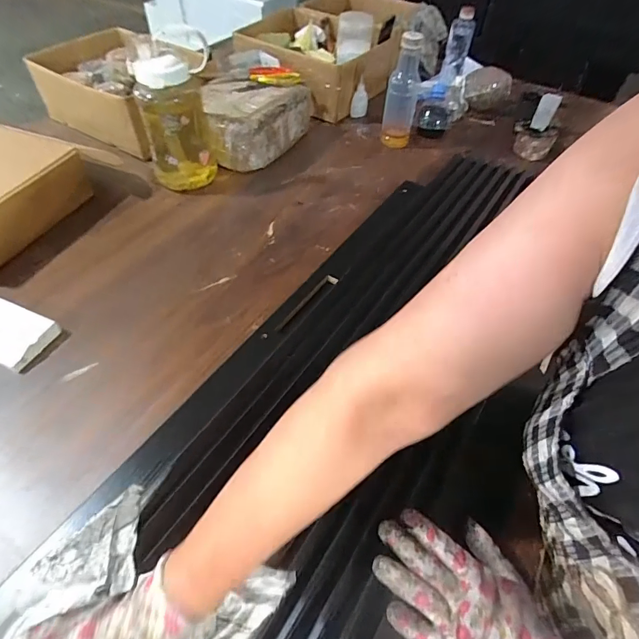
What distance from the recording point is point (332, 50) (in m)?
0.94

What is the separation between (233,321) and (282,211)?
249 millimetres

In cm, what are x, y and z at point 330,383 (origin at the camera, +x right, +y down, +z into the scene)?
(0.8, 4.8, 31.1)

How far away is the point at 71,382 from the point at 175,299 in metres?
0.17

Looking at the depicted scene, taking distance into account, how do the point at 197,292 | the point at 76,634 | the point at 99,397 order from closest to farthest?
1. the point at 76,634
2. the point at 99,397
3. the point at 197,292

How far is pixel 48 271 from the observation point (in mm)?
614

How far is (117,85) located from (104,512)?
0.83m

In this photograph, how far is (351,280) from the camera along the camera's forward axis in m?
0.58

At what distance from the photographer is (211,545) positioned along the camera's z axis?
11.30 inches

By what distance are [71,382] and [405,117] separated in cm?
76.5

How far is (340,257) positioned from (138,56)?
1.439 ft

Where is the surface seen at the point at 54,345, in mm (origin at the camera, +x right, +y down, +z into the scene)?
(-354, 34, 550)

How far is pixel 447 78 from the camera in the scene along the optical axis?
37.54 inches

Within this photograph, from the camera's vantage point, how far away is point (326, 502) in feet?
1.03

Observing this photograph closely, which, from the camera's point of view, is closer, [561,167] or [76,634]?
[561,167]

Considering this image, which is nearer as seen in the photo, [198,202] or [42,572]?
[42,572]

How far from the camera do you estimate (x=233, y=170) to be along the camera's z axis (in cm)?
81.3

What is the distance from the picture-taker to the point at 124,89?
838 millimetres

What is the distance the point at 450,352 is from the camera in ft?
0.84

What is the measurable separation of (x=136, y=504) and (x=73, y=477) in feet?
0.39

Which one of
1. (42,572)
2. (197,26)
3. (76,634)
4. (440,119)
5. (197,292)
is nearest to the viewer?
(76,634)

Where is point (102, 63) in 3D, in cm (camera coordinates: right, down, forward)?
(-46.7, -54.9, 88.6)
